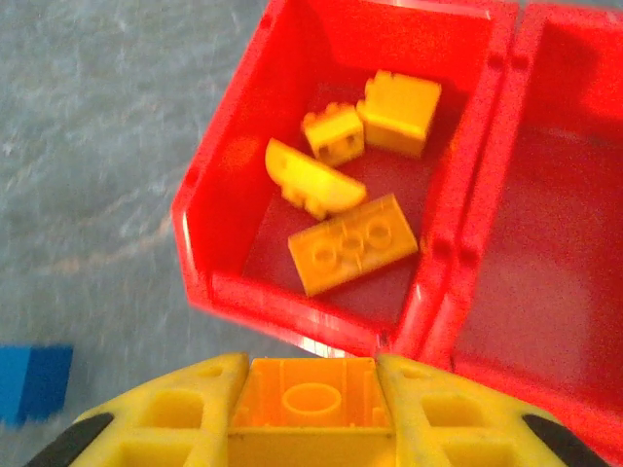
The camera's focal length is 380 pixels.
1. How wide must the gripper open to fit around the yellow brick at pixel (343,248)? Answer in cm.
3 cm wide.
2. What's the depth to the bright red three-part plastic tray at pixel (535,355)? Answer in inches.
8 in.
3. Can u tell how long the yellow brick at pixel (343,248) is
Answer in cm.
About 6 cm, I think.
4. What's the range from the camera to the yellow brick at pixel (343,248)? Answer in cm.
I'd estimate 21 cm.
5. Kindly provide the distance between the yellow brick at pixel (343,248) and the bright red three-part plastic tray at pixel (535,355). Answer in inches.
Approximately 5 in.
